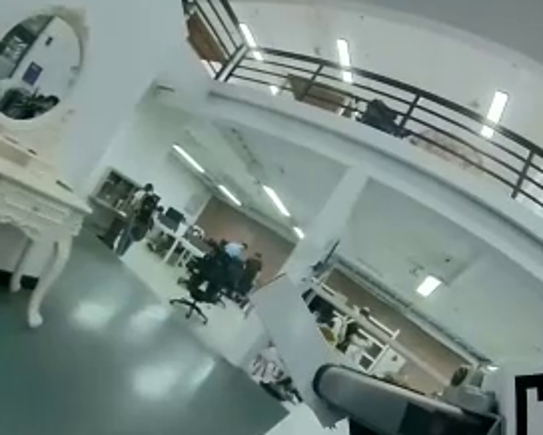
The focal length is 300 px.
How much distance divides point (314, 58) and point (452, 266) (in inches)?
128.88

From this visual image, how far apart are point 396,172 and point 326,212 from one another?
2.605 feet

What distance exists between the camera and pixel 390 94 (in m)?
3.63

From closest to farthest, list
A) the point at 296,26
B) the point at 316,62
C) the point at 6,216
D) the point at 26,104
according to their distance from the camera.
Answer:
the point at 6,216
the point at 26,104
the point at 316,62
the point at 296,26

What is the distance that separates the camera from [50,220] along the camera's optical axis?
1.21m

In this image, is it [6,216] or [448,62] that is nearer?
[6,216]

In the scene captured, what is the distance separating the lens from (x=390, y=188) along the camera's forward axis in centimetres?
308.8

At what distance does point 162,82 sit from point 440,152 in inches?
149.28

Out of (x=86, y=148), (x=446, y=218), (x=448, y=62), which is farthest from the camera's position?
(x=448, y=62)

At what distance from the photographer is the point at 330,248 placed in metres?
2.98

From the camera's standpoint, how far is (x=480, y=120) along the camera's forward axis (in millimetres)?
3114

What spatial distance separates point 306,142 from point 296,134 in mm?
164

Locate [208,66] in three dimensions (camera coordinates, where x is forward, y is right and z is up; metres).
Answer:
(4.317, -0.848, 2.233)

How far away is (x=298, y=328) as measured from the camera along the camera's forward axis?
0.683 feet

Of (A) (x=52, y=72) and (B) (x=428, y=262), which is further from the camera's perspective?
(B) (x=428, y=262)

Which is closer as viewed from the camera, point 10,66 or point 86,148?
point 10,66

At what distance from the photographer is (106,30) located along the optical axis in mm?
1449

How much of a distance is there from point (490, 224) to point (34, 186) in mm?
3349

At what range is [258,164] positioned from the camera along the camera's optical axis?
5397 mm

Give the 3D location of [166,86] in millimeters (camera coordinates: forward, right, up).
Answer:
(4499, -1541, 2083)

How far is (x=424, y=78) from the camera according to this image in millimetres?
5358

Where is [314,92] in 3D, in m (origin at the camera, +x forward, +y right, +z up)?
(3.968, 0.568, 1.616)

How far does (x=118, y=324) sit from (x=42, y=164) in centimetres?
133.8
